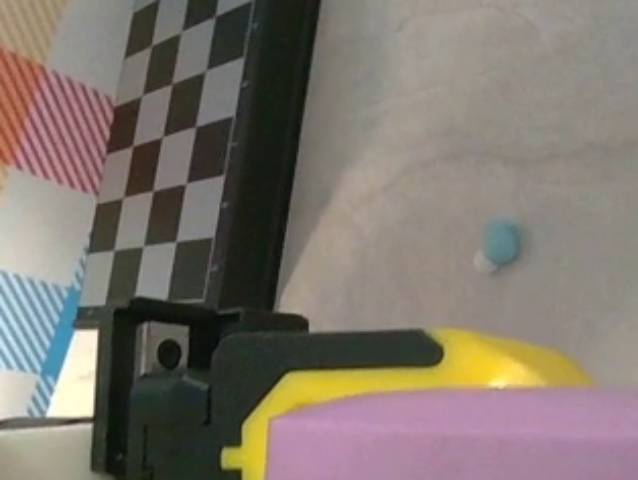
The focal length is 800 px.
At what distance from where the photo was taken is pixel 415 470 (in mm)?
70

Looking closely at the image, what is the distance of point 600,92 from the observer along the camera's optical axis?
381 mm

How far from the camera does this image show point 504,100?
419 mm

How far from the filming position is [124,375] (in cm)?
15.1

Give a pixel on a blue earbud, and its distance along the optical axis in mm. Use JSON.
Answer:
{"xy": [498, 241], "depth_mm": 383}

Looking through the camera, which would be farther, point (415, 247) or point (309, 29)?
point (309, 29)

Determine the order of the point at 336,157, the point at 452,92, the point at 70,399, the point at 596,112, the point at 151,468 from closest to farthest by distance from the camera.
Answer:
the point at 151,468 → the point at 596,112 → the point at 452,92 → the point at 336,157 → the point at 70,399

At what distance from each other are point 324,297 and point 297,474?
39.2cm

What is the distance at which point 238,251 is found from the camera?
1.604 feet

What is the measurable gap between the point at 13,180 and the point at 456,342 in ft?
2.074

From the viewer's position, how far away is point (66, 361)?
0.676 metres

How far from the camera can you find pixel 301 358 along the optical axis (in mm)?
124

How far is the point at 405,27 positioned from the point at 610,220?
190mm

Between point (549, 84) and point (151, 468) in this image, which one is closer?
point (151, 468)

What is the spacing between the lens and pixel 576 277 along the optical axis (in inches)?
14.18

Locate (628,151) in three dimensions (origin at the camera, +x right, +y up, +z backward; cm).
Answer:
(13.7, 3.8, -36.1)

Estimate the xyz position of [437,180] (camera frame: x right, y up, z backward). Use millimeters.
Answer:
(64, 31, -436)

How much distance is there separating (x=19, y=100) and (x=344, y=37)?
11.80 inches
